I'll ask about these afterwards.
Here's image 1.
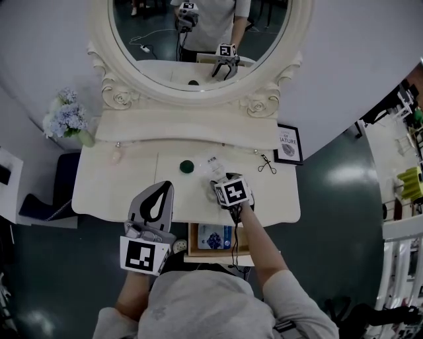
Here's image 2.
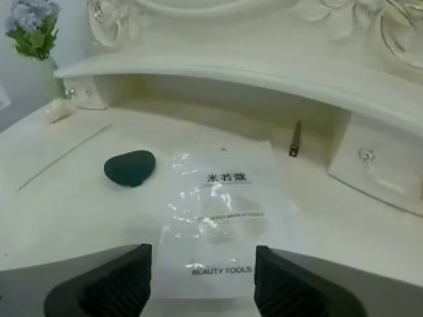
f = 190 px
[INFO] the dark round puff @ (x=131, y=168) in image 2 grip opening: 5 cm
